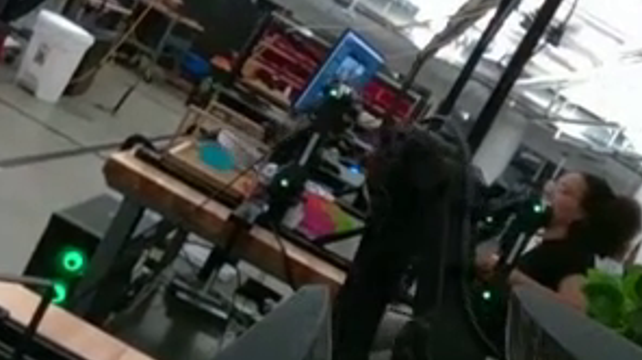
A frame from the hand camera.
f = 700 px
* **depth separation the spot at pixel 339,217 to the spot at pixel 189,265:** 3.5ft.
* **straight-line distance the spot at pixel 397,53 to the spot at pixel 339,217:** 11.0ft.
* **the spot at pixel 31,191 range from camera:** 12.1ft.
* **farther from camera (the spot at pixel 22,217 vs the spot at pixel 523,313):** The spot at pixel 22,217.
* **depth reading for the spot at pixel 53,131:** 15.3ft.
* **the spot at pixel 397,53 depth value:** 16.8ft.
* **the spot at pixel 523,313 / the spot at pixel 53,131 distance:** 16.0ft.
* **est. distance the spot at pixel 189,265 to the spot at pixel 22,217:** 3.0ft.
